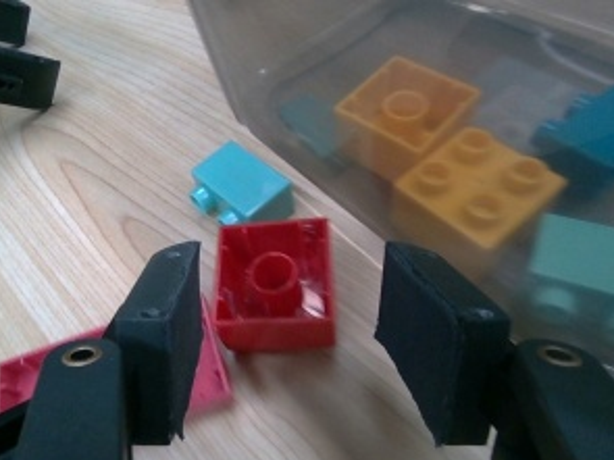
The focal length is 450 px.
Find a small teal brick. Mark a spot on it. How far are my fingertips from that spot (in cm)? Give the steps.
Where the fingertips would meet: at (290, 275), depth ~ 11.2 cm
Small teal brick: at (242, 182), depth ~ 15.0 cm
Ahead = object depth - fingertip depth = 15.0 - 11.2 = 3.8 cm
Right of the fingertips ~ -1.3 cm
Down from the fingertips ~ -2.9 cm
Total distance = sqrt(ahead**2 + right**2 + down**2) = sqrt(3.8**2 + (-1.3)**2 + (-2.9)**2) = 5.0 cm
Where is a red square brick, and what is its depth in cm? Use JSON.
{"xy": [275, 284], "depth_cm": 12.7}
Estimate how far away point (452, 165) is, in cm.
12.9
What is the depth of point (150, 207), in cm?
17.2
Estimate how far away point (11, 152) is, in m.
0.206
